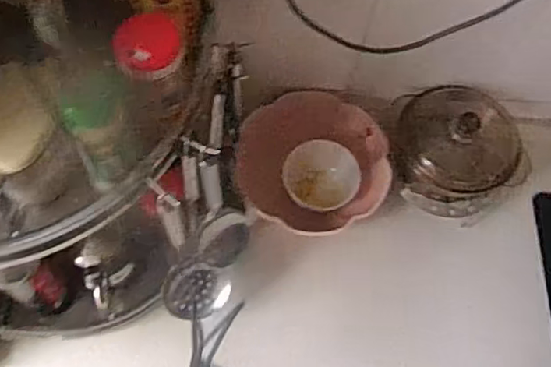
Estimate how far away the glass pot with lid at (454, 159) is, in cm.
83.6
